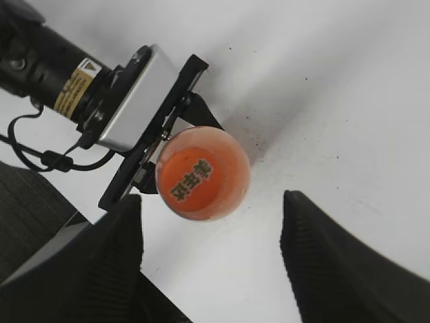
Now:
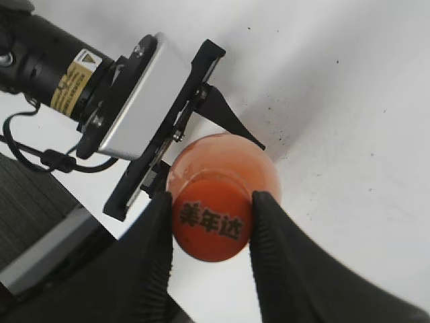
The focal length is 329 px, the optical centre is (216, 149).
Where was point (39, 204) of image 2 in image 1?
[26, 224]
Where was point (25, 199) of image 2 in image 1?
[12, 219]
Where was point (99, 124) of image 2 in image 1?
[100, 119]
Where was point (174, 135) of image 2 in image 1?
[162, 135]
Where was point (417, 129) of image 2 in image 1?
[376, 134]
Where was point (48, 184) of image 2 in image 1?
[35, 202]
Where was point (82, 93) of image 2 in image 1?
[83, 96]
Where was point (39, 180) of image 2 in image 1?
[26, 199]
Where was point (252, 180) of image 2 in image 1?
[224, 153]
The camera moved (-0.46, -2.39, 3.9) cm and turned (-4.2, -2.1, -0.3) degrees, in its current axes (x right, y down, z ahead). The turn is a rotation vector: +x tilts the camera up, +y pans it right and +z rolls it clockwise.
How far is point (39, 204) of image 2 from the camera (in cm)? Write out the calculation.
Match in image 1: (26, 224)
Lens distortion: small
Without the rotation = (26, 224) rotated by (4.2, 2.1, 0.3) degrees = (44, 197)
Disparity in y = 197 - 204 = -7 px, too small to triangulate
Depth by eye ≈ 117.3 cm
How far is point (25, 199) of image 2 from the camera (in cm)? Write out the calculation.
Match in image 1: (12, 219)
Lens distortion: small
Without the rotation = (12, 219) rotated by (4.2, 2.1, 0.3) degrees = (30, 192)
Disparity in y = 192 - 199 = -7 px, too small to triangulate
Depth by eye ≈ 117.7 cm
